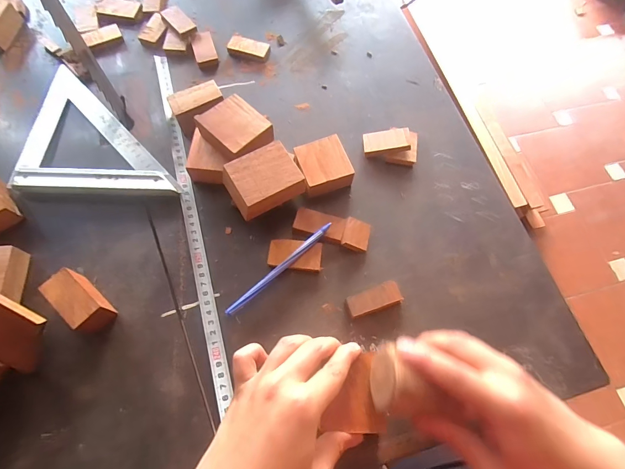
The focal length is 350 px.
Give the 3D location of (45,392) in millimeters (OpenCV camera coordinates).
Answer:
(-238, 141, 313)

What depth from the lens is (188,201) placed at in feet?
1.297

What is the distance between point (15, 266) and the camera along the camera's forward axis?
13.54 inches

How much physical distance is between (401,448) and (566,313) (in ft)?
0.711

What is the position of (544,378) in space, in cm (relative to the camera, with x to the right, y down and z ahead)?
(22.4, 13.9, 33.9)

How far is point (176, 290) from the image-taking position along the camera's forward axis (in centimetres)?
35.7

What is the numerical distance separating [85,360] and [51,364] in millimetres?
29

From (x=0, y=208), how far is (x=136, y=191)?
12.9 centimetres

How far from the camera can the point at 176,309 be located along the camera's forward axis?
1.152ft

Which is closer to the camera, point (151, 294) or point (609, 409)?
point (151, 294)

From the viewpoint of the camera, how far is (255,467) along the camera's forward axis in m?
0.231

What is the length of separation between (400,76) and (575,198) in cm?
130.9

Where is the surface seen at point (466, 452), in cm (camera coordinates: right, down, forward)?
(11.6, 16.3, 26.4)

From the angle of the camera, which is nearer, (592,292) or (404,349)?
(404,349)

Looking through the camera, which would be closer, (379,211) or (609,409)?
(379,211)

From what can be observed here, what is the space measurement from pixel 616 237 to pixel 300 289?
5.079ft

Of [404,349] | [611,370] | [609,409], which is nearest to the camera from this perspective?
[404,349]

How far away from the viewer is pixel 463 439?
0.266 meters

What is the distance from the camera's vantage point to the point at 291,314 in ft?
1.153

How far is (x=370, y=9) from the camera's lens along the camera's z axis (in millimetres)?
536

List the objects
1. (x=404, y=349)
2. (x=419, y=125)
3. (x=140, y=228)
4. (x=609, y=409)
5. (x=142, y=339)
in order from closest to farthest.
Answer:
1. (x=404, y=349)
2. (x=142, y=339)
3. (x=140, y=228)
4. (x=419, y=125)
5. (x=609, y=409)

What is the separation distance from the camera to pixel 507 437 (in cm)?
24.5

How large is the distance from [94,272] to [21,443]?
15.3 cm
